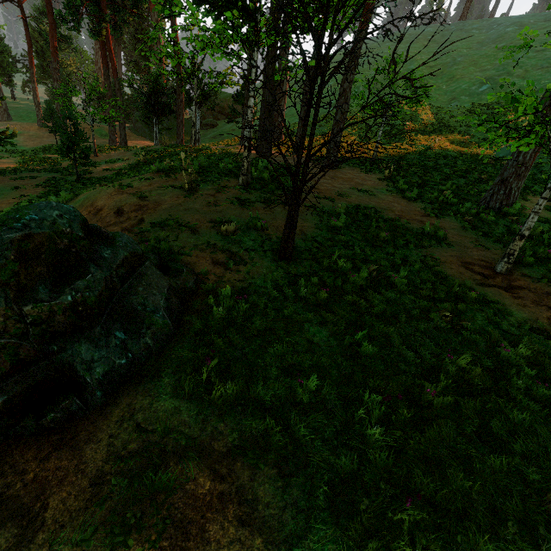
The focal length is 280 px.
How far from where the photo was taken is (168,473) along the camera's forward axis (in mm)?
2584

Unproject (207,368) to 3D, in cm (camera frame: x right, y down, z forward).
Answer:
(-89, 121, 357)

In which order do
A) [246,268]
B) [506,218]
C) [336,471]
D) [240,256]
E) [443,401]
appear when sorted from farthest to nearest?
[506,218], [240,256], [246,268], [443,401], [336,471]

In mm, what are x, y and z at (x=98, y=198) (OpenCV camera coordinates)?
(-5855, -2550, 9117)

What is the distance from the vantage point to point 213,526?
7.57 feet

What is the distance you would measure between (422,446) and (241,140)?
24512mm

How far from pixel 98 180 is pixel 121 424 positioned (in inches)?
634

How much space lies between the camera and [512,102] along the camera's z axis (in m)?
4.75

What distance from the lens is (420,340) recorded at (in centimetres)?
425

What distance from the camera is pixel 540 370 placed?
4016mm

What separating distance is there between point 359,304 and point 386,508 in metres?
2.97

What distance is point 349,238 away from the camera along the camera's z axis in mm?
7402

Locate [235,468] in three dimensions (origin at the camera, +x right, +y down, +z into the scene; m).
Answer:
(-0.39, 1.87, 2.67)

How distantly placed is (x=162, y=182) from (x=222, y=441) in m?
9.38

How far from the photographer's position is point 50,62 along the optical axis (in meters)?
44.1

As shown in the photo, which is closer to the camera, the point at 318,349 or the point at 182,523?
the point at 182,523

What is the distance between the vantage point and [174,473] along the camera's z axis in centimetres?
252

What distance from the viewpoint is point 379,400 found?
3.10m

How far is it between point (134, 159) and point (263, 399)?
21.8m

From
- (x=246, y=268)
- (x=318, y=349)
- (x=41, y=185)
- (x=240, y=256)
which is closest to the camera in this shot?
(x=318, y=349)

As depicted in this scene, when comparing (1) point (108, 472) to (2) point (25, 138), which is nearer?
(1) point (108, 472)

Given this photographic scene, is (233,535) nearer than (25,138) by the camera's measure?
Yes

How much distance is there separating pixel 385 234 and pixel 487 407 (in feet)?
15.9
